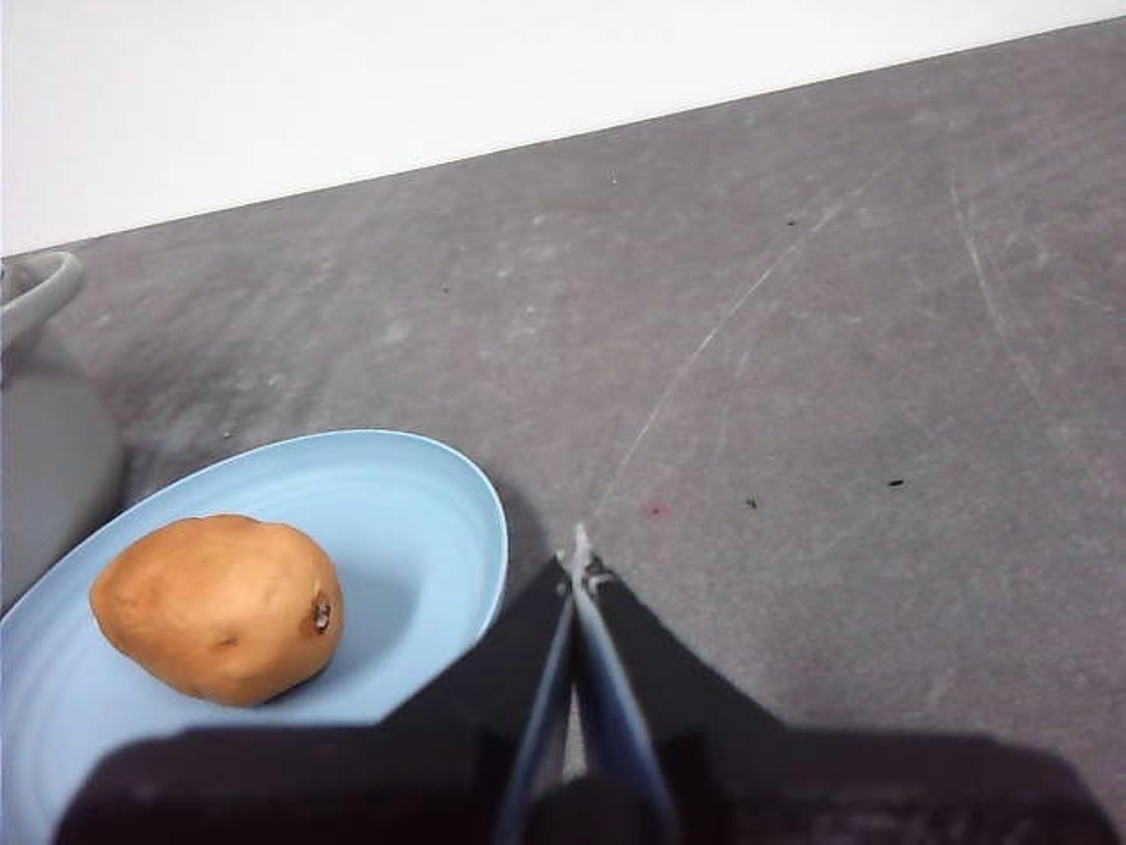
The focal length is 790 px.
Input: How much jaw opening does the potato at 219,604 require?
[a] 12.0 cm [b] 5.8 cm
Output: b
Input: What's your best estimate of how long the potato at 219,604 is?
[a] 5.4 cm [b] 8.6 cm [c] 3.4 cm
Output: b
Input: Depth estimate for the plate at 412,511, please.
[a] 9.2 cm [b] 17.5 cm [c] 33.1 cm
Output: c
